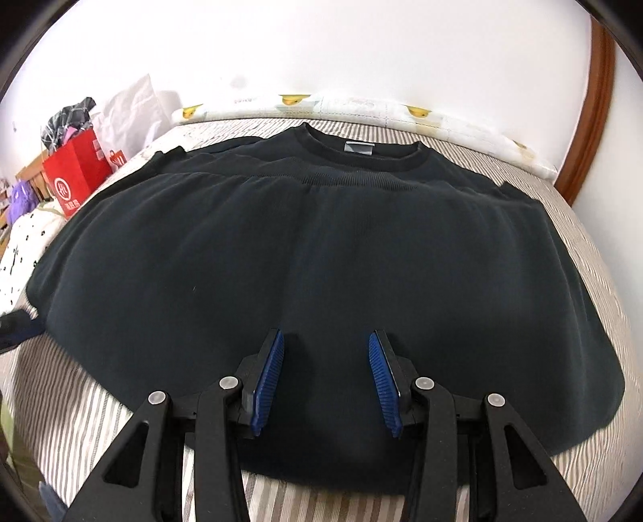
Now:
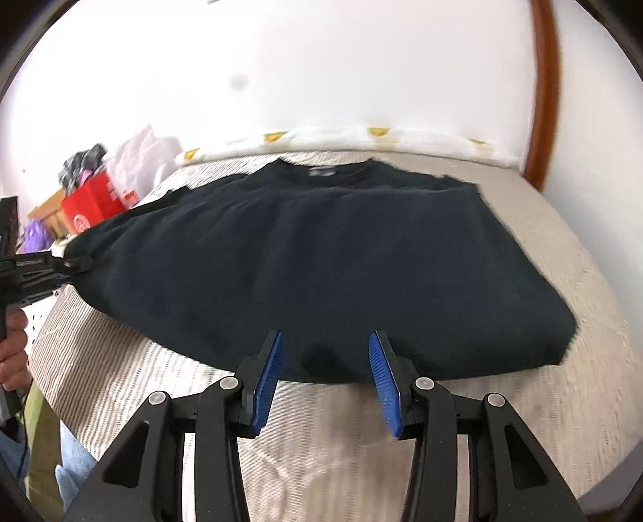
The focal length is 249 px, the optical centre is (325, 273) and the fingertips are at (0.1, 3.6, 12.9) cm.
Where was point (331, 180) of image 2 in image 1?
[375, 162]
